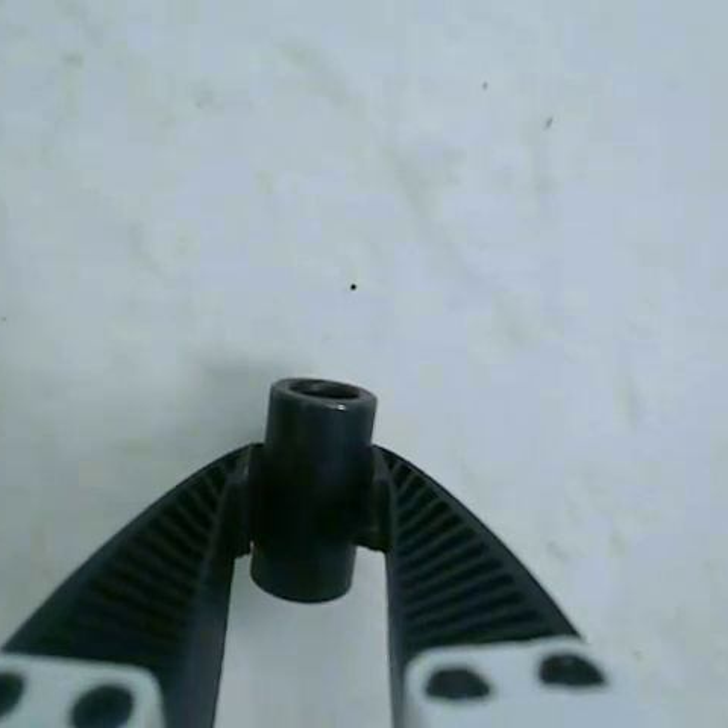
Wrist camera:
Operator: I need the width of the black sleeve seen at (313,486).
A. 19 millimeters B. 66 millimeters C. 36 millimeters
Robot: A
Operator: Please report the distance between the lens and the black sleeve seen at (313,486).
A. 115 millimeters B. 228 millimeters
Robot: A
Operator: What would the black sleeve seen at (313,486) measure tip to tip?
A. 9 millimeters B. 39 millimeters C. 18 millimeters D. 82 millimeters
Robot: B
